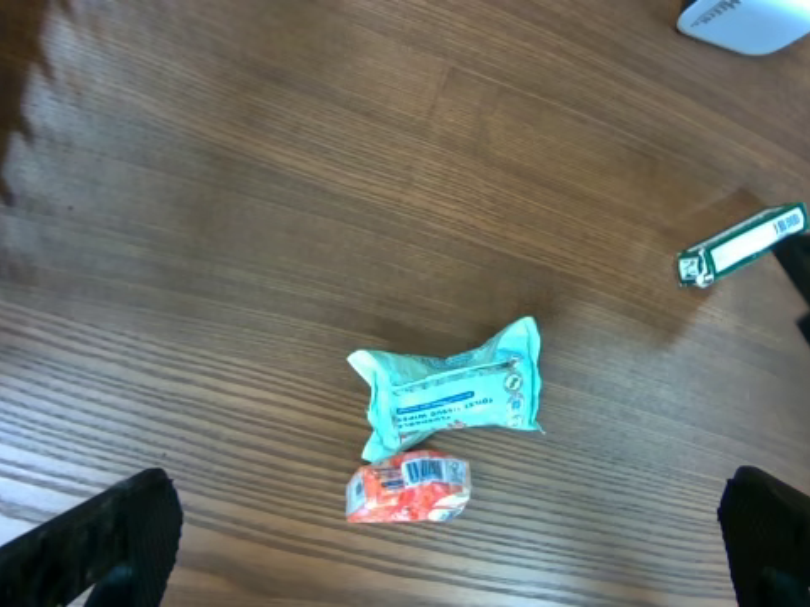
What's the orange packet @ column 412, row 488's width? Use inches.
around 1.6 in
What size is the orange packet @ column 412, row 488 along its longest edge? Use inches.
around 2.9 in
